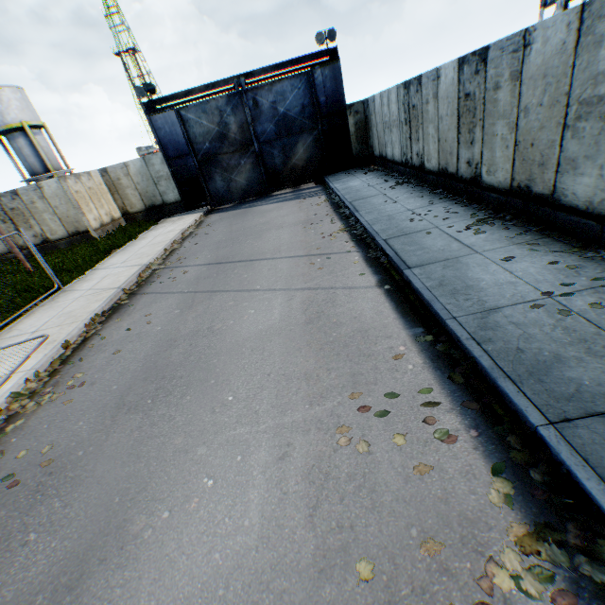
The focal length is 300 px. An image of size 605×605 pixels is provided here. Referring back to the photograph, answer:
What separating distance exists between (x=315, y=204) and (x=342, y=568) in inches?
514

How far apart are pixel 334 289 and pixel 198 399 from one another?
3387 mm

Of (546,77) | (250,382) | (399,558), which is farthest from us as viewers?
(546,77)

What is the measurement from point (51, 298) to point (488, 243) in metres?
12.8

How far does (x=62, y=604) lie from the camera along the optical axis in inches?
104

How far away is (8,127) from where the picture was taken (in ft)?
94.6

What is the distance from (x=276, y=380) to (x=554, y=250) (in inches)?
210

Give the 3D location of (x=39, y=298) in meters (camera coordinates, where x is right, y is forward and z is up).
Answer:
(-9.21, 10.58, 0.15)

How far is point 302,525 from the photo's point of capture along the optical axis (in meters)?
2.74

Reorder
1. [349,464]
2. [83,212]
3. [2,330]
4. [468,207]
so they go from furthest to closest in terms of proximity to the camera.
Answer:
[83,212] → [2,330] → [468,207] → [349,464]

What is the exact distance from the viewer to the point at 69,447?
4250mm

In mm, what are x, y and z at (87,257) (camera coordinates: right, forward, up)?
(-9459, 13305, 1975)

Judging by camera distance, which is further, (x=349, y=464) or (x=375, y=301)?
(x=375, y=301)

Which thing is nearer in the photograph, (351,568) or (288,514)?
(351,568)

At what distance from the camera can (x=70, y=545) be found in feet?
10.1

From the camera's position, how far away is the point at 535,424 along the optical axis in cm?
282

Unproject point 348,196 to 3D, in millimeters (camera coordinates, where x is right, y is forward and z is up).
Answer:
(1928, 12719, 4471)

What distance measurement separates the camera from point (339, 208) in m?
12.1

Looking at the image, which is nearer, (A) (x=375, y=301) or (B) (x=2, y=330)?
(A) (x=375, y=301)

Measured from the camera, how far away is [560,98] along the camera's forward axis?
5129 mm

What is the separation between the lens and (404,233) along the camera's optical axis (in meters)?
7.64

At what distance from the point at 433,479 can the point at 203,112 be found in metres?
20.3

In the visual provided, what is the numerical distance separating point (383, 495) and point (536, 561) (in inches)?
44.3
